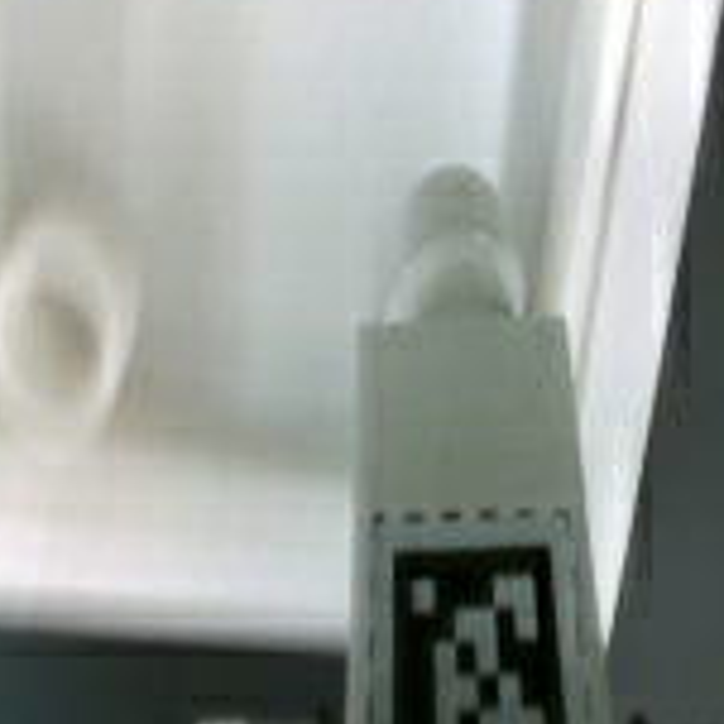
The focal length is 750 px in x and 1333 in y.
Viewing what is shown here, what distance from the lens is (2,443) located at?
222 mm

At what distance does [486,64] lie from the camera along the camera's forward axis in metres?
0.215

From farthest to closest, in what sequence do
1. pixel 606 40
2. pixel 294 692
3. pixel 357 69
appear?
pixel 294 692 → pixel 357 69 → pixel 606 40

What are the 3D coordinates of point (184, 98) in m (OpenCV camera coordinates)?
(-0.048, -0.041, 0.214)

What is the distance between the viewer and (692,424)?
0.246 m

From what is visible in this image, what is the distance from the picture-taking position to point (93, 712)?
0.849ft

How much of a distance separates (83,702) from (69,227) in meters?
0.092

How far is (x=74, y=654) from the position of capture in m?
0.253

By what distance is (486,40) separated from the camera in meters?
0.213

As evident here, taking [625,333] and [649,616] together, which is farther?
[649,616]

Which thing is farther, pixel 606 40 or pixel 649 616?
pixel 649 616

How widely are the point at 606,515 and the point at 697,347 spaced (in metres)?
0.050

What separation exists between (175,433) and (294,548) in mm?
45

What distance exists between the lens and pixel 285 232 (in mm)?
223

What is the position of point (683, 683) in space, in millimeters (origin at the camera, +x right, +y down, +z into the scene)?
(119, 67, 271)

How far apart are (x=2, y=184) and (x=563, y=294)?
0.155m

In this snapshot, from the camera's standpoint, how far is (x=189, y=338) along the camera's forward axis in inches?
8.99

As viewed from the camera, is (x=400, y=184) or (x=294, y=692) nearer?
(x=400, y=184)

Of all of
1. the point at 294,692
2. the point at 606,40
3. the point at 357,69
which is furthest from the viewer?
the point at 294,692

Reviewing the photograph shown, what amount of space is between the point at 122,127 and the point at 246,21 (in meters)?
0.038

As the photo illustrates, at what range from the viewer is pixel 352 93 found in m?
0.215

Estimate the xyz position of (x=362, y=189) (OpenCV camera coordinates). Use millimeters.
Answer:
(0, -28, 221)
